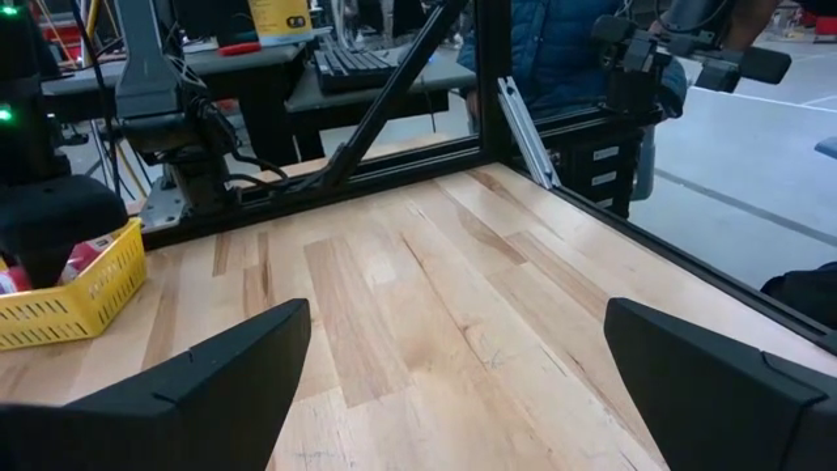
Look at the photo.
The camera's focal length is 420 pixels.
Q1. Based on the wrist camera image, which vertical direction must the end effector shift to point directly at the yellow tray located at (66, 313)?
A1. down

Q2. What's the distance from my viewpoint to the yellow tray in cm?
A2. 31.8

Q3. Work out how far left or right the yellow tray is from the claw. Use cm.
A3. left 28.2

